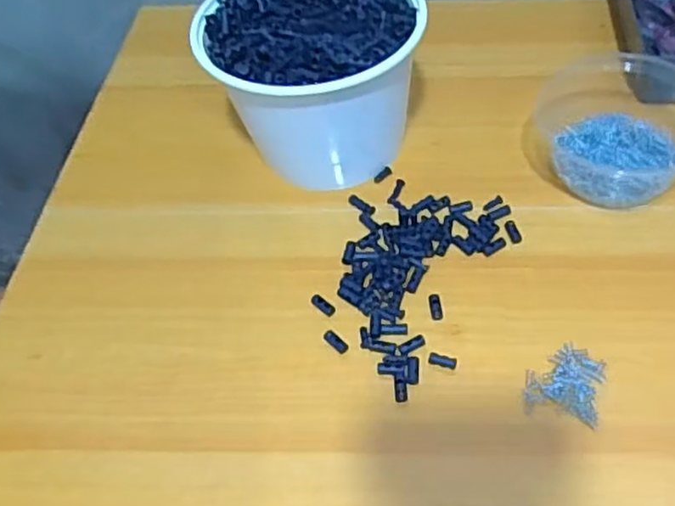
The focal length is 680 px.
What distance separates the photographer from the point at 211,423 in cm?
44.5

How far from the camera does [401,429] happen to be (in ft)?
1.375

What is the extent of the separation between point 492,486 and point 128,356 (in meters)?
0.262

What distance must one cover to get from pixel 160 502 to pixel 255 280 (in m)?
0.167

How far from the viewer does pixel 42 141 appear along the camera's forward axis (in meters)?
0.932

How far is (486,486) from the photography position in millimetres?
388

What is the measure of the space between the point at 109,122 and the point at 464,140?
31.8 cm

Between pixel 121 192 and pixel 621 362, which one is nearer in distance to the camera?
pixel 621 362

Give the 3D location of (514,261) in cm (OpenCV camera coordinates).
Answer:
(13.1, 0.7, 48.6)

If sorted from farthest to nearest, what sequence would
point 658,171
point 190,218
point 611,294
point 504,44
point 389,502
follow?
point 504,44 → point 190,218 → point 658,171 → point 611,294 → point 389,502

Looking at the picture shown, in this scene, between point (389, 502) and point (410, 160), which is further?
point (410, 160)

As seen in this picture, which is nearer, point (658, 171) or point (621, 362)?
point (621, 362)

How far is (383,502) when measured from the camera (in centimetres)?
39.2

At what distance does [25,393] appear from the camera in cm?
47.5

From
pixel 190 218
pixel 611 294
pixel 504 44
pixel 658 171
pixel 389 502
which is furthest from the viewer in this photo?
pixel 504 44

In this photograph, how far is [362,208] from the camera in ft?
1.759

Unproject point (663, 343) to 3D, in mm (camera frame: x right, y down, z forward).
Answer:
(216, 60, 421)

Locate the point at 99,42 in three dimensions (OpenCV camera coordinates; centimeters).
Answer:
(-24.9, -22.3, 80.1)

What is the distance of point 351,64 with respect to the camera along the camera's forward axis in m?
0.466

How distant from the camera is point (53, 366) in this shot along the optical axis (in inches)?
19.25

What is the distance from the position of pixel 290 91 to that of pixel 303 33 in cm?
4.7

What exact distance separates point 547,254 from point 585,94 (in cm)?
19.5

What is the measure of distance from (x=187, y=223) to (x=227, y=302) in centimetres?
9.0
